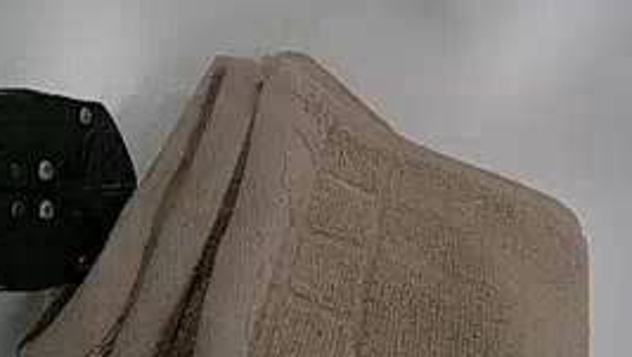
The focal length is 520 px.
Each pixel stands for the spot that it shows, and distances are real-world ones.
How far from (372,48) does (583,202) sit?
0.562 ft

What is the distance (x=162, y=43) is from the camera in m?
0.259

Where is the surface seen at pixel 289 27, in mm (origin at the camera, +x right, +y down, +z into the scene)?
(-16, -90, 307)

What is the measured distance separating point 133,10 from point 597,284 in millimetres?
301

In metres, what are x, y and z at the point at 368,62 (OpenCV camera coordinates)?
(0.032, -0.072, 0.320)

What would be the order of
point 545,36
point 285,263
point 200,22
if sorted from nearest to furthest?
point 285,263, point 200,22, point 545,36

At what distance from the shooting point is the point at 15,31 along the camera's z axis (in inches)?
8.92

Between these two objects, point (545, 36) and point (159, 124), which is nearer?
point (159, 124)

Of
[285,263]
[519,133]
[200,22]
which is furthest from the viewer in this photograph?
[519,133]

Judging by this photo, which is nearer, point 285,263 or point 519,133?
point 285,263

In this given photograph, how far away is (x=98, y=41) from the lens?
0.244m

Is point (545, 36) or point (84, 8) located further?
point (545, 36)

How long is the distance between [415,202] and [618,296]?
6.06 inches

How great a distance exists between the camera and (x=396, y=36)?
0.348 metres

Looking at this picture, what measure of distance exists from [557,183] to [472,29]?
13.5 centimetres

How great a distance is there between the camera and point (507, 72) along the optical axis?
0.385 meters

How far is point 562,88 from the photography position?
0.406m

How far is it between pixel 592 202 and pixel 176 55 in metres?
0.279

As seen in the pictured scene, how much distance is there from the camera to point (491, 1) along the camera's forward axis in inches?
17.04

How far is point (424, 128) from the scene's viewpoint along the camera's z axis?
0.309 m

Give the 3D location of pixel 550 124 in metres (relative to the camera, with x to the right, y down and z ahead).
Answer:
(0.168, -0.039, 0.371)

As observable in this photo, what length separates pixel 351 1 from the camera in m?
0.348

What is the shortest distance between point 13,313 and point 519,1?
1.472ft
